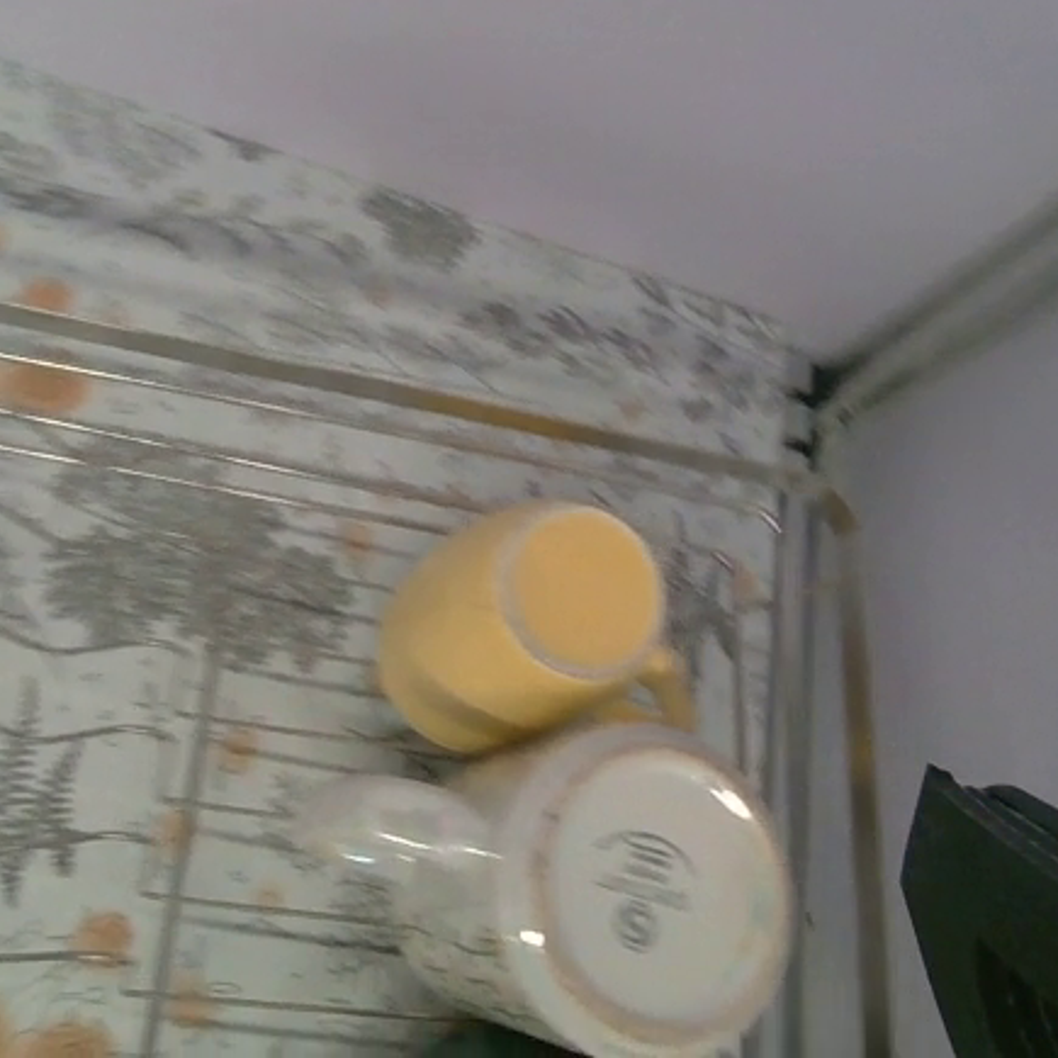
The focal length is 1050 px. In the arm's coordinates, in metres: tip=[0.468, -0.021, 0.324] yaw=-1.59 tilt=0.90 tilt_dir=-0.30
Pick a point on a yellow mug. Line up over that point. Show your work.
Yellow mug: at (521, 621)
Going straight down, the gripper lands at: (180, 913)
Error right in the image ≈ 0.080 m
Error up in the image ≈ 0.078 m
Image right, in the arm's axes = (cos(yaw), sin(yaw)) = (cos(-1.59), sin(-1.59)) = (-0.019, -1.000)
Image up, in the arm's axes = (-sin(yaw), cos(yaw)) = (1.000, -0.019)
Move = error right · image right + error up · image up = 0.080 · (-0.019, -1.000) + 0.078 · (1.000, -0.019) = (0.076, -0.081) m
New position = tip + move = (0.468, -0.021) + (0.076, -0.081) = (0.544, -0.102) m
Length of the move = √(0.076² + (-0.081)²) = 0.111 m
Lined up before moving (within 0.02 m)? 0.111 ≥ 0.02, so no
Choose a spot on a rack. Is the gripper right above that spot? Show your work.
Rack: at (6, 524)
Going straight down, the gripper lands at: (180, 913)
Error right in the image ≈ -0.080 m
Error up in the image ≈ 0.137 m
Image right, in the arm's axes = (cos(yaw), sin(yaw)) = (cos(-1.59), sin(-1.59)) = (-0.019, -1.000)
Image up, in the arm's axes = (-sin(yaw), cos(yaw)) = (1.000, -0.019)
Move = error right · image right + error up · image up = -0.080 · (-0.019, -1.000) + 0.137 · (1.000, -0.019) = (0.139, 0.077) m
New position = tip + move = (0.468, -0.021) + (0.139, 0.077) = (0.607, 0.056) m
Length of the move = √(0.139² + 0.077²) = 0.159 m
Lined up (within 0.02 m)? 0.159 ≥ 0.02, so no
